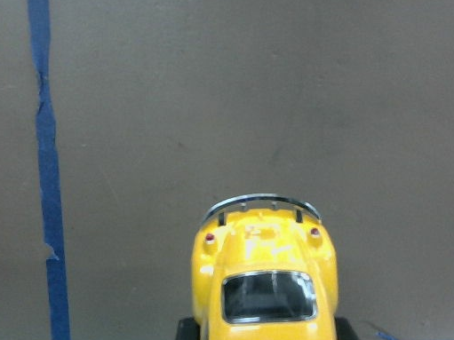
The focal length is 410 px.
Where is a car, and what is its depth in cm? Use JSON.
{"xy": [265, 310], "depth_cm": 11.3}
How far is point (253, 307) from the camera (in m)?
0.114
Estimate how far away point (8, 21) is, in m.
0.197
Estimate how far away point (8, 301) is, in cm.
21.5
